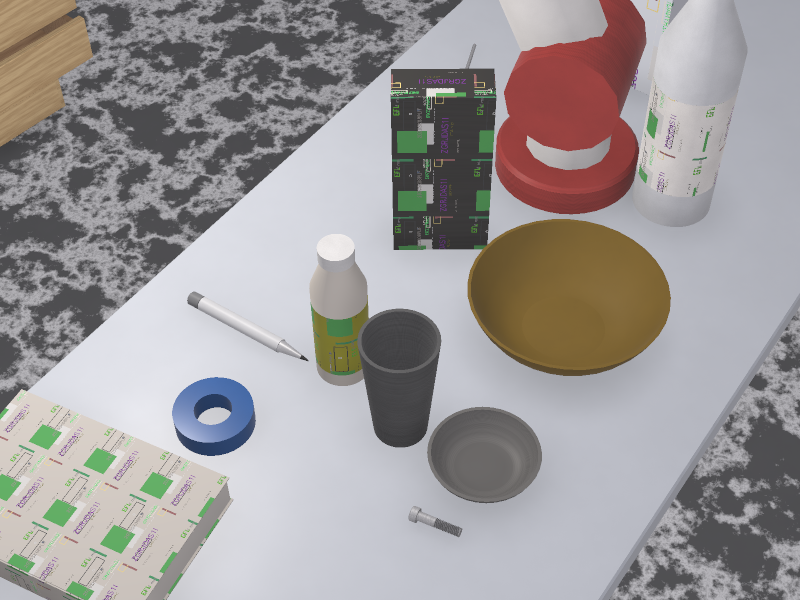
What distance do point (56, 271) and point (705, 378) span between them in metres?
1.234

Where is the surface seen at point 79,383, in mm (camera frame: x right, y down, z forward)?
(-278, 72, 1102)

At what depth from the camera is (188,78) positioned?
2340 millimetres

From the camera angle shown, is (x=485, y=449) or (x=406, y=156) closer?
(x=485, y=449)

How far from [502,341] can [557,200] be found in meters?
0.184

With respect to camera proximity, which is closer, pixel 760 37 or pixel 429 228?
pixel 429 228

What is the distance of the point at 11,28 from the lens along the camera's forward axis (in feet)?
6.338

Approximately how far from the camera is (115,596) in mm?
930

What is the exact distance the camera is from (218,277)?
1.183 m

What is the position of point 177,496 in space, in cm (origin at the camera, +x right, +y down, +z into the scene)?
(-17.3, 15.3, 98.6)

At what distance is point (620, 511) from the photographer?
3.317 ft

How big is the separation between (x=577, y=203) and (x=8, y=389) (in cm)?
101.3

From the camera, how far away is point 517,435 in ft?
3.429

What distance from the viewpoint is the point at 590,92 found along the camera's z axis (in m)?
1.125

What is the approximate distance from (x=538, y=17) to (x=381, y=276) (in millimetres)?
274

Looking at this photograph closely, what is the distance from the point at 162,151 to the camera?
2.208 meters
